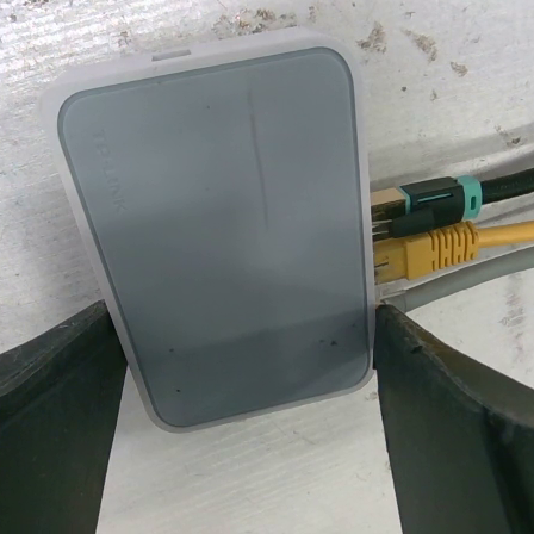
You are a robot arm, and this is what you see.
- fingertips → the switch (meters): 0.038
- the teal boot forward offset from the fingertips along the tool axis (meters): 0.019
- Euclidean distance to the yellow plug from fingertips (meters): 0.055
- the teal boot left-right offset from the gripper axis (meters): right 0.050
